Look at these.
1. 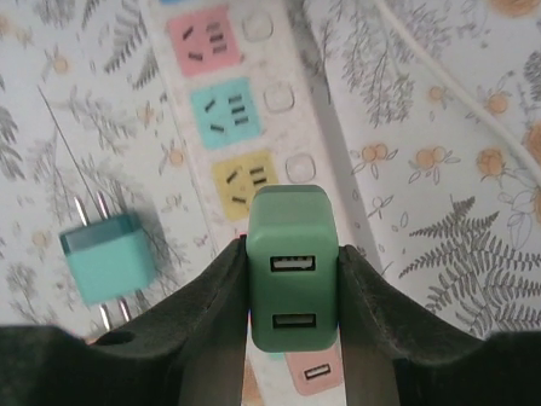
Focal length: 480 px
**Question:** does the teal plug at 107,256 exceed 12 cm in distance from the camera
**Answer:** yes

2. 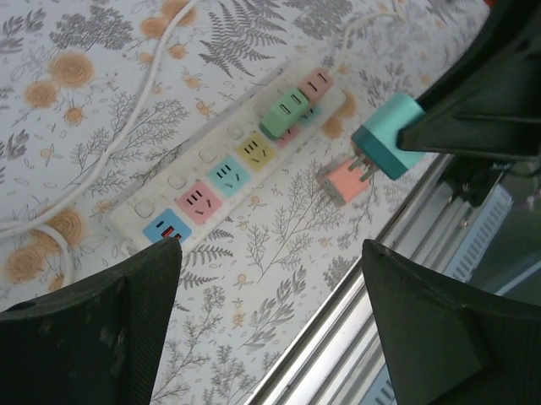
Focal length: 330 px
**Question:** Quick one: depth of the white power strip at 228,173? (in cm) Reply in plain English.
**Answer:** That's 34.8 cm.

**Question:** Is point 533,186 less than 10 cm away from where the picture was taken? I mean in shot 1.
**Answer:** no

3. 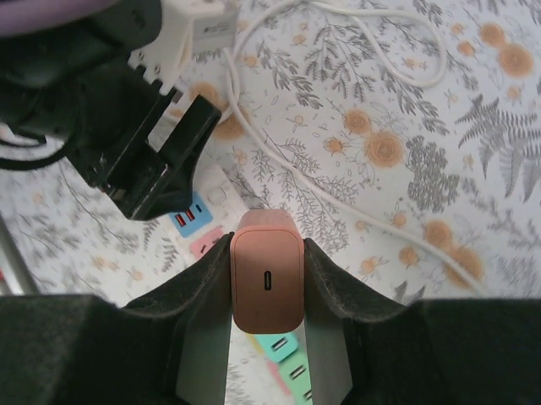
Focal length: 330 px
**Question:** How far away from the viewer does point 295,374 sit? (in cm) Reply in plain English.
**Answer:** That's 24.9 cm.

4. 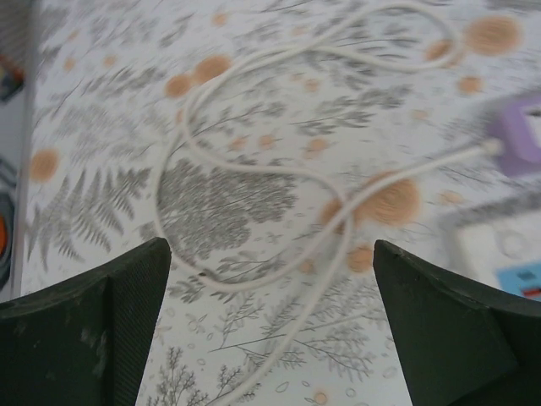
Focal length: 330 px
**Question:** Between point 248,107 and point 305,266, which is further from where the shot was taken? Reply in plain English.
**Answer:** Point 248,107 sits farther back.

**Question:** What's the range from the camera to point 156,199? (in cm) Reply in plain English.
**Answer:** Point 156,199 sits about 32.3 cm away.

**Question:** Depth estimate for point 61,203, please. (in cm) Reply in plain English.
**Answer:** The camera is 35.0 cm from point 61,203.

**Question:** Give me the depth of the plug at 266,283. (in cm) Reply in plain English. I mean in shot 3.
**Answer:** Roughly 12.3 cm from the viewpoint.

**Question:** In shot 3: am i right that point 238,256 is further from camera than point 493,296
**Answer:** no

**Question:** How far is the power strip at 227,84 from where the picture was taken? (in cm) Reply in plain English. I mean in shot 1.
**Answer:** It's roughly 26.6 cm from the lens.

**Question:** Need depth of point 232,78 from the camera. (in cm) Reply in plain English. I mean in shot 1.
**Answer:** Depth: 26.6 cm.

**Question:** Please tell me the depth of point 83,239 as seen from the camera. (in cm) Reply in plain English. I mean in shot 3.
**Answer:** It's about 34.1 cm away.

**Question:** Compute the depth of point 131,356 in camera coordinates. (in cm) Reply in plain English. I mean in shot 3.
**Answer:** About 4.4 cm from the camera.

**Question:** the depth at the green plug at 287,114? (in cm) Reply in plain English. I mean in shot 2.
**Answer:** Depth: 33.0 cm.

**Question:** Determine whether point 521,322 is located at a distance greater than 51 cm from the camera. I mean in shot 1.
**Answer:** no

